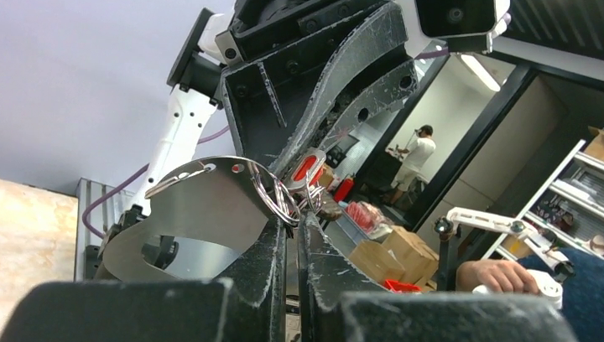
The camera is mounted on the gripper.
the point at (538, 73) camera distance (feet)	13.3
nearer item, the point at (335, 229) vs the point at (95, 105)	point at (95, 105)
the point at (243, 131) z-depth (feet)	0.6
the point at (95, 105) / the point at (457, 131) distance (feet)	14.3
lens-to-point at (420, 193) distance (feet)	15.0
which nearer the point at (273, 40) vs the point at (457, 131)	point at (273, 40)
